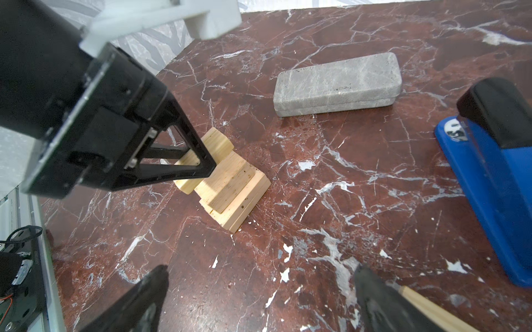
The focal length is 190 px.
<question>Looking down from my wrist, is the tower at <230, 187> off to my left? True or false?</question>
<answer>true</answer>
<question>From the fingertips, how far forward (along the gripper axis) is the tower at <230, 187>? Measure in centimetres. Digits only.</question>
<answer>11.4</answer>
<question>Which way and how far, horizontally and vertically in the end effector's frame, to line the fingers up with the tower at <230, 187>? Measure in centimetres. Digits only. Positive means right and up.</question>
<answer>[-2.9, -2.4]</answer>
